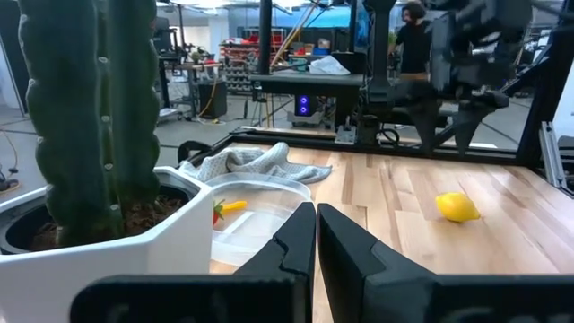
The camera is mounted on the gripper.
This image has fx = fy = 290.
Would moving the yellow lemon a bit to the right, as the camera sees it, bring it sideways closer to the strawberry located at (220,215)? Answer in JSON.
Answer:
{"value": "no"}
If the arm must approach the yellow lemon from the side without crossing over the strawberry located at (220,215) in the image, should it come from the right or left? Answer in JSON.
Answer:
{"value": "right"}
